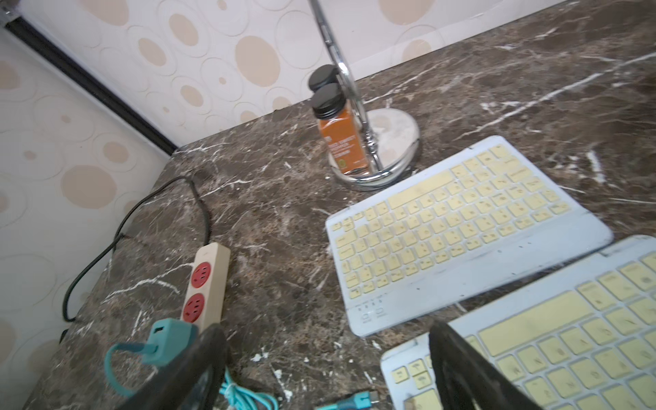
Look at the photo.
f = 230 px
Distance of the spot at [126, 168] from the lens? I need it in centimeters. 66.0 cm.
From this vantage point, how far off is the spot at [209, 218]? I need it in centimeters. 46.1 cm.
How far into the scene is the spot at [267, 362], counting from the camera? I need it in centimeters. 26.6 cm.
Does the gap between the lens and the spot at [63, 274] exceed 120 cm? No.
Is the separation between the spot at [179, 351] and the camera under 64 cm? Yes.
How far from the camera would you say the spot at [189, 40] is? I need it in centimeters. 50.7 cm.
